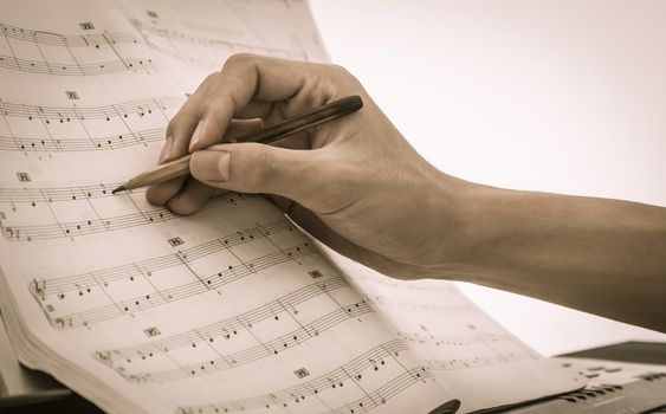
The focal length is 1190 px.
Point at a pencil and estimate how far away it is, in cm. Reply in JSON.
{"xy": [252, 137], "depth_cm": 57.6}
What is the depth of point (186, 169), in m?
0.57
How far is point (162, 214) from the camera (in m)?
0.57
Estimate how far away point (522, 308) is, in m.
0.79
